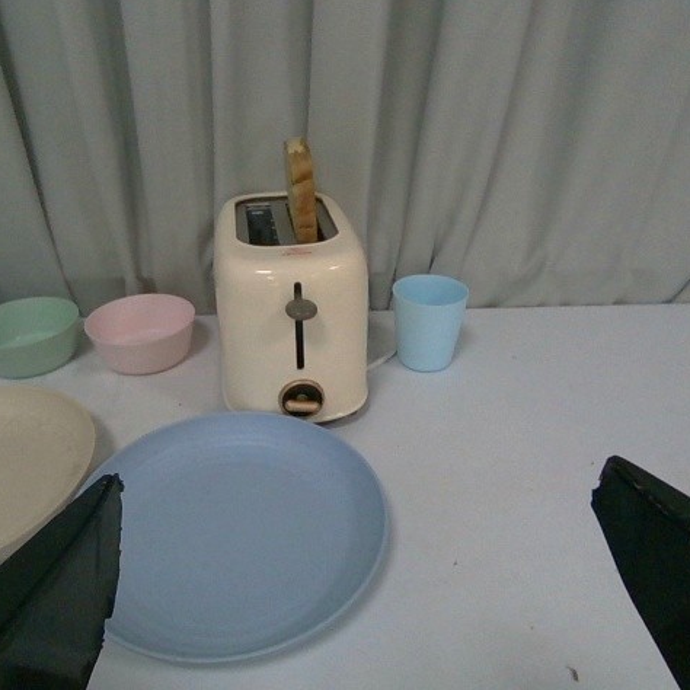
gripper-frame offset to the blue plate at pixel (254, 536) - Left: 3.4 centimetres; down: 26.0 centimetres; forward: 22.0 centimetres.
